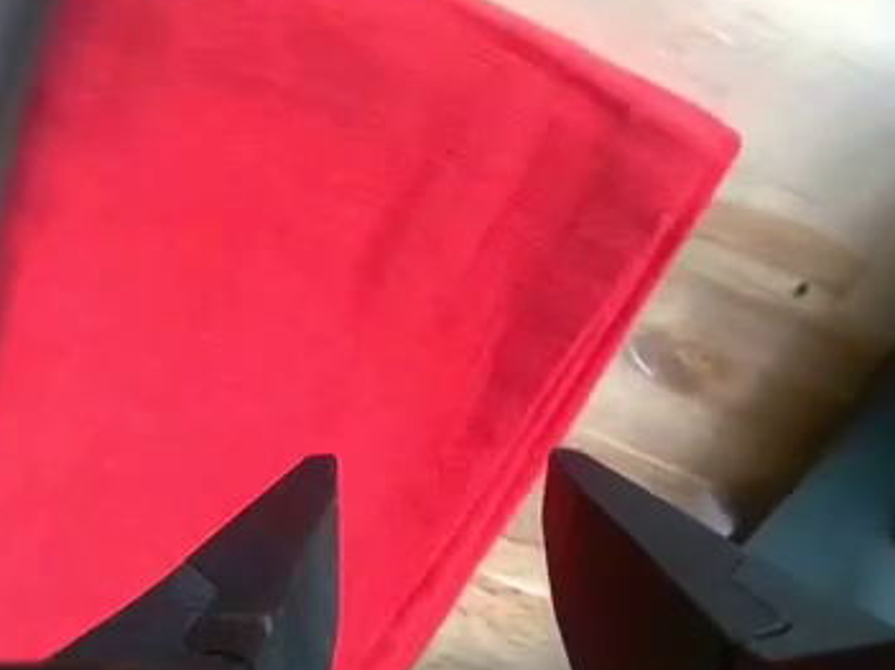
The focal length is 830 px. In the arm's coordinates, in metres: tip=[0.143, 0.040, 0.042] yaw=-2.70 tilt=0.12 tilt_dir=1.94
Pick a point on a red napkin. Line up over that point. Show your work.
Red napkin: pixel (353, 210)
Where the gripper would land: (415, 302)
Error right in the picture ≈ -0.012 m
Error up in the picture ≈ 0.019 m
Picture right, in the arm's axes = (cos(yaw), sin(yaw)) = (cos(-2.70), sin(-2.70)) = (-0.904, -0.427)
Picture up, in the arm's axes = (-sin(yaw), cos(yaw)) = (0.427, -0.904)
Move = error right * picture right + error up * picture up = -0.012 * (-0.904, -0.427) + 0.019 * (0.427, -0.904) = (0.019, -0.012) m
Goal = tip + move = (0.143, 0.040) + (0.019, -0.012) = (0.162, 0.028) m
Length of the move = sqrt(0.019^2 + (-0.012)^2) = 0.022 m
Lined up before moving (within 0.02 m)? 0.022 >= 0.02, so no
